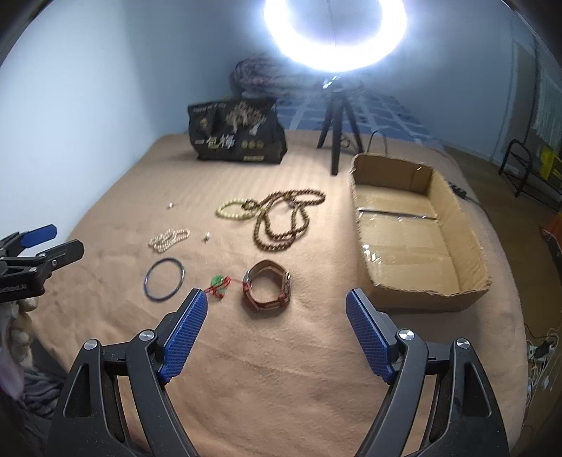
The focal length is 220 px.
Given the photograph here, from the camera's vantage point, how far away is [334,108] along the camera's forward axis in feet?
1.196

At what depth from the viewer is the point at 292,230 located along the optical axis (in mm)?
299

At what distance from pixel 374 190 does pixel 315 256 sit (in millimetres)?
180

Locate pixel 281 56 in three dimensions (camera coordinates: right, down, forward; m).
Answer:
(0.028, -0.913, 0.834)

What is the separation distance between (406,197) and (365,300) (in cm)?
32.0

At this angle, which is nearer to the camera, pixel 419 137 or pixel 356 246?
pixel 356 246

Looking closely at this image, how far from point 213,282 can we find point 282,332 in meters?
0.109

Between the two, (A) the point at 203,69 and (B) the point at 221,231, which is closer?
(B) the point at 221,231

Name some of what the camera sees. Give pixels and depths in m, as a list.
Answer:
- pendant (219, 281): 0.262 m
- watch (268, 290): 0.249 m
- empty cardboard box (422, 243): 0.266 m

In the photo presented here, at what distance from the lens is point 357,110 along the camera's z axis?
79.3cm

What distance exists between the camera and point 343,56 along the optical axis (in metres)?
0.281

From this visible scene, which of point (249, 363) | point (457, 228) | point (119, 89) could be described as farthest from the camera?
point (119, 89)

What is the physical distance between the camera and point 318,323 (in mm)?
217

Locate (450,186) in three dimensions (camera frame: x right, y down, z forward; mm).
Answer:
(380, -103, 351)

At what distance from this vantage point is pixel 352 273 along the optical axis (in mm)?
254

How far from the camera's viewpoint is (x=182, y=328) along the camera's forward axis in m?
0.080

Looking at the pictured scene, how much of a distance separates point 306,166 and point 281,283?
0.279 meters

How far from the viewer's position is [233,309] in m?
0.235
